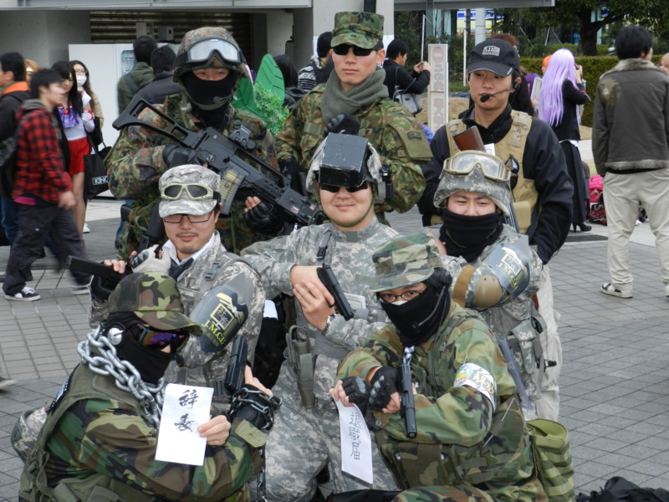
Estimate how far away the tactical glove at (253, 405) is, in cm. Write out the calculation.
Edges: (231, 400), (274, 416)
Physical span parallel to the image plane ~ 11.8 cm
Apparent span = sqrt((274 - 231)**2 + (416 - 400)**2) = 46 px
Focal length ~ 1160 px
Distance from the camera = focal length * physical span / apparent span = 1160 * 11.8 / 46 = 297.6 cm
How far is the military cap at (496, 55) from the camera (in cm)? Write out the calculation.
Edges: (467, 60), (519, 59)
Physical span parallel to the image plane ~ 18.0 cm
Apparent span = sqrt((519 - 467)**2 + (60 - 59)**2) = 52 px
Distance from the camera = focal length * physical span / apparent span = 1160 * 18.0 / 52 = 401.5 cm
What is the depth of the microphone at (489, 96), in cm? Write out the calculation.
Edges: (479, 100), (512, 87)
Physical span parallel to the image plane ~ 12.3 cm
Apparent span = sqrt((512 - 479)**2 + (100 - 87)**2) = 35 px
Distance from the camera = focal length * physical span / apparent span = 1160 * 12.3 / 35 = 407.7 cm
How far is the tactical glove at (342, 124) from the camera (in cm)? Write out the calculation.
Edges: (326, 126), (360, 125)
Physical span parallel to the image plane ~ 10.8 cm
Apparent span = sqrt((360 - 326)**2 + (126 - 125)**2) = 34 px
Distance from the camera = focal length * physical span / apparent span = 1160 * 10.8 / 34 = 368.5 cm
